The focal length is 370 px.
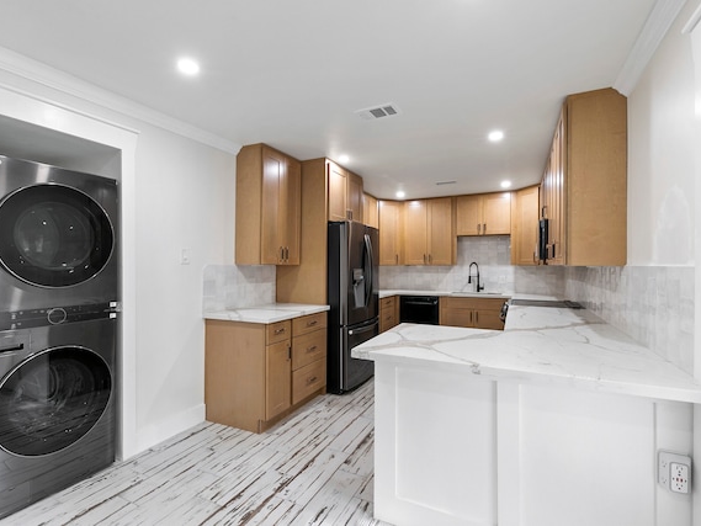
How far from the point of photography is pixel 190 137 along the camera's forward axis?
279cm

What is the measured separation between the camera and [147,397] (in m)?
2.48

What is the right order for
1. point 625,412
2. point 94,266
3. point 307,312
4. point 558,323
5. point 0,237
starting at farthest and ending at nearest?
1. point 307,312
2. point 558,323
3. point 94,266
4. point 0,237
5. point 625,412

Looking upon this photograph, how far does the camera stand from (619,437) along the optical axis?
1357 mm

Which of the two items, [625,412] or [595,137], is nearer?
[625,412]

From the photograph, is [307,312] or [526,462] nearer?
[526,462]

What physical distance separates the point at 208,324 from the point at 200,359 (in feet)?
0.91

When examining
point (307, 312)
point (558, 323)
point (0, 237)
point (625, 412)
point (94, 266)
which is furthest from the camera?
point (307, 312)

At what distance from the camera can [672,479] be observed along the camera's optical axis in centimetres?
129

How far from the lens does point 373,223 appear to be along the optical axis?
540 cm

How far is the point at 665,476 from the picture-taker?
130 centimetres

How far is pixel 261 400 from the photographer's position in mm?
2737

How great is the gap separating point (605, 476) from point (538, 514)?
295 millimetres

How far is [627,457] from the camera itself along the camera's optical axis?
4.42 feet

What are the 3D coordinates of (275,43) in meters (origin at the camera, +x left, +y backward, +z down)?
(0.36, -1.74, -1.04)

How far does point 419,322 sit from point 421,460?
3.46 m

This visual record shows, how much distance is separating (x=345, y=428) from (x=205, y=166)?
92.6 inches

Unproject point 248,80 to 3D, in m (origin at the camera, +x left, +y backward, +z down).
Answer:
(0.58, -2.08, -1.04)

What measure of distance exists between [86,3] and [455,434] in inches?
91.7

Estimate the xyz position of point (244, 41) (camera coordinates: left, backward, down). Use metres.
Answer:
(0.50, -1.71, -1.04)

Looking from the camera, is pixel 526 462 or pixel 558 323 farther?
pixel 558 323

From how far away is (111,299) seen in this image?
224cm

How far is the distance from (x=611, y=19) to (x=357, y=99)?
4.21 ft
